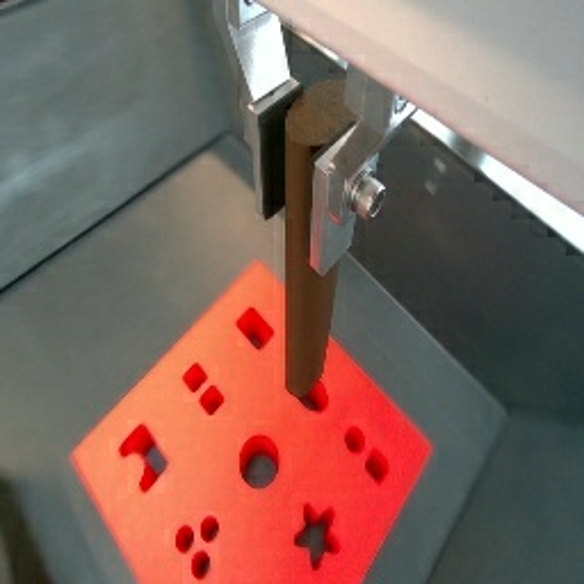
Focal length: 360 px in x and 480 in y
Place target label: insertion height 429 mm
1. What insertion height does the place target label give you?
The label gives an insertion height of 429 mm.
2. Quick one: depth of the peg at (309,299)? Report lengths in cm. No need to be exact.
about 18 centimeters
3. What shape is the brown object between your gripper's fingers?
It is a long cylinder.
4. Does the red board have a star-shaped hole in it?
Yes, the red board has a star-shaped hole.
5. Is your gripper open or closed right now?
It is closed around a brown rod.
6. is point (149,108) closer than 80 centimeters to the camera
yes
